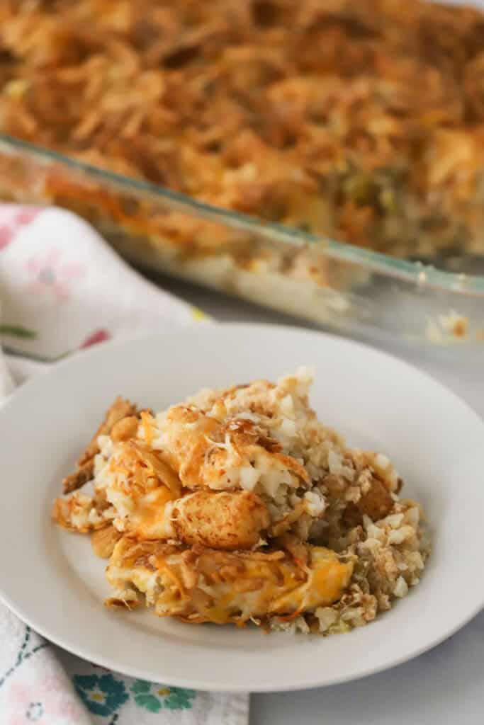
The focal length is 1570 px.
Check the length of the tater tot casserole at (244,512).

113mm end to end.

Need depth of the tater tot casserole at (244,512) from the camera.

470mm.

